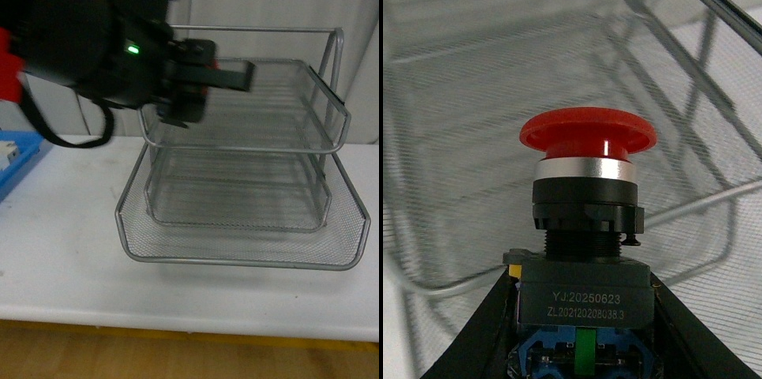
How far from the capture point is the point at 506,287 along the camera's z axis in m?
0.083

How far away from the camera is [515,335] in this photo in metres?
0.080

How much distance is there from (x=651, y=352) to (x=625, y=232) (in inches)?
1.11

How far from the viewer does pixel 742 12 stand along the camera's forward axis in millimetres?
239

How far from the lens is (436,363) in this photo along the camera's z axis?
6.2 cm

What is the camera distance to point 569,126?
0.084 m

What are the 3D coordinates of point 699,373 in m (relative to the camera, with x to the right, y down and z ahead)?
(0.024, 0.035, 0.066)

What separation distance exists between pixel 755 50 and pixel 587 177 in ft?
0.680

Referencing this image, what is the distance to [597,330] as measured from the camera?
7.8 cm

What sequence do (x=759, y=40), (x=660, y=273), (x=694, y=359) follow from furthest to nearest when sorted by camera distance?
(x=660, y=273) > (x=759, y=40) > (x=694, y=359)

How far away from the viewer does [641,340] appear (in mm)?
82

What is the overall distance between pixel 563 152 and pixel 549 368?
5.0 cm

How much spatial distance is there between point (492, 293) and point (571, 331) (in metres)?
0.020

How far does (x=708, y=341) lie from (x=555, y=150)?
54mm

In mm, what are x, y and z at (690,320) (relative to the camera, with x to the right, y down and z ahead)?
(26, 29, 77)

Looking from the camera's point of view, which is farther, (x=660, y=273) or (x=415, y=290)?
(x=660, y=273)

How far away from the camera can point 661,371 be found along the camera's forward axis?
3.13 inches

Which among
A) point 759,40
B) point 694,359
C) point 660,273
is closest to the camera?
point 694,359

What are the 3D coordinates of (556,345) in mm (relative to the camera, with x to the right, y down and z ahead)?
(-4, 36, 78)

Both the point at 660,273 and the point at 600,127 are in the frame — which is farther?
the point at 660,273

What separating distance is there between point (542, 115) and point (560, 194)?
2.0cm

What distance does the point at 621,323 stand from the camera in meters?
0.078
